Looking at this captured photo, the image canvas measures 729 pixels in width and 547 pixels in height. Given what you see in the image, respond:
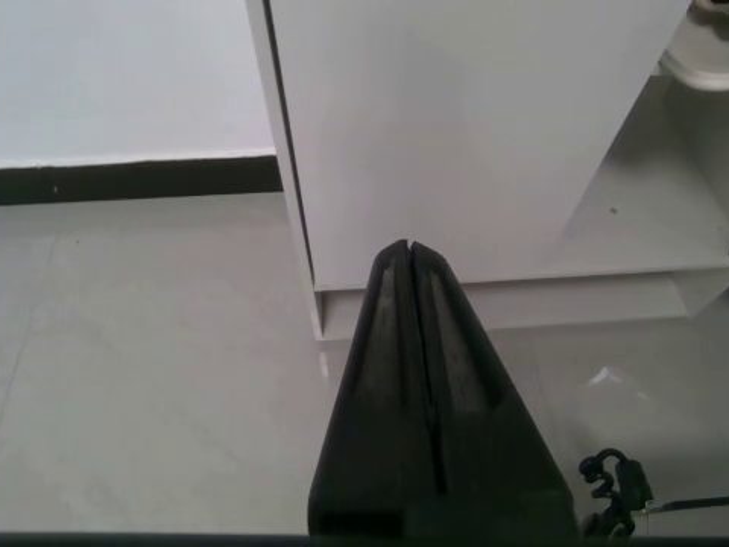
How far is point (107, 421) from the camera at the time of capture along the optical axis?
628 millimetres

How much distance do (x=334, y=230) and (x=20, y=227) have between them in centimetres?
59.7

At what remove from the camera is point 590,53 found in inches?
13.46

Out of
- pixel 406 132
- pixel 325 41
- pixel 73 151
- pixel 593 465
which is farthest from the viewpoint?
pixel 73 151

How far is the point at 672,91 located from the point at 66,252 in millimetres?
924

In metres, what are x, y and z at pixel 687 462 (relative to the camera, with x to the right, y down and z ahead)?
(0.404, 0.237, 0.609)

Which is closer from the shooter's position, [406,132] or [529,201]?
[406,132]

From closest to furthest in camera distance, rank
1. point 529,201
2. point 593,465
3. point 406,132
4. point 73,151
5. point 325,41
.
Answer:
point 325,41, point 406,132, point 529,201, point 593,465, point 73,151

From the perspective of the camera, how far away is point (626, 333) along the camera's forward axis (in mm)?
703

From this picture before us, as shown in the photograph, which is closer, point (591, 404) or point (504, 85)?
point (504, 85)

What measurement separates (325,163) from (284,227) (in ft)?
1.281

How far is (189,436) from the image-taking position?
2.031 ft

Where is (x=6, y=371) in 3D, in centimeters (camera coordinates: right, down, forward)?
(-48.2, 13.2, 66.1)

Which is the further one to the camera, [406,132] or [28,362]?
[28,362]

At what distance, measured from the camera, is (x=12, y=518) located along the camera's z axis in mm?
564

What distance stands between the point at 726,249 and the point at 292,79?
55.2cm

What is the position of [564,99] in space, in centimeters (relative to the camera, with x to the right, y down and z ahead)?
(14.9, -13.1, 37.2)

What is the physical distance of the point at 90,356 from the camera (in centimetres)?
67.2

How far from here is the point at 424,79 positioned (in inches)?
13.77

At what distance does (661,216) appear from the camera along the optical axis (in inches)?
24.07

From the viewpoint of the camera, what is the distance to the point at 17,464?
0.599 metres

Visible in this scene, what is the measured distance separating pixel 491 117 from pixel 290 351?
42.6cm

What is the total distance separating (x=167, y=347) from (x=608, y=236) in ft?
1.941
